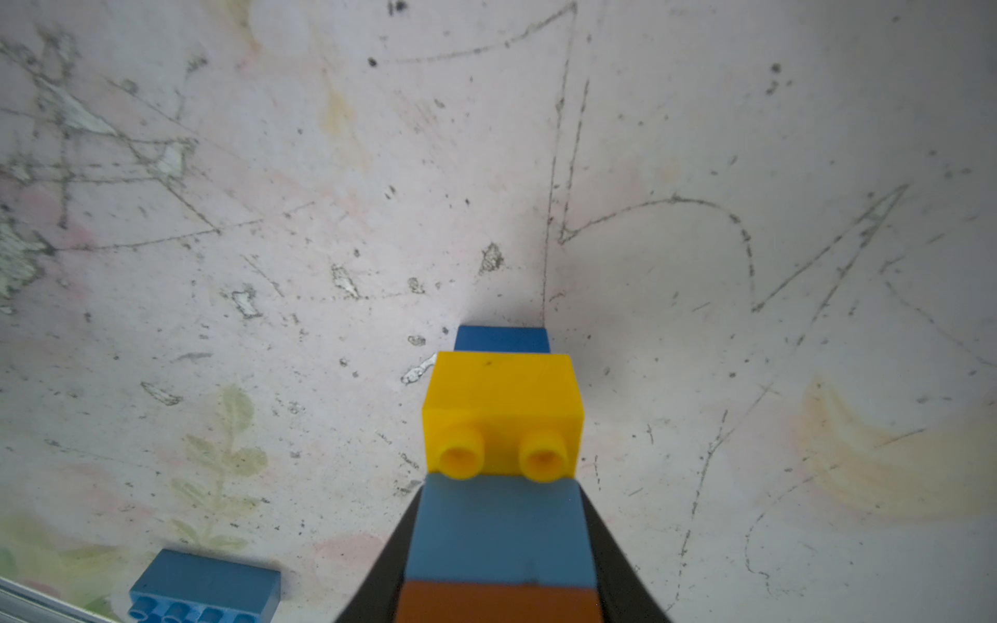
The estimated length of the long blue brick at (500,528) is 3.2 cm.
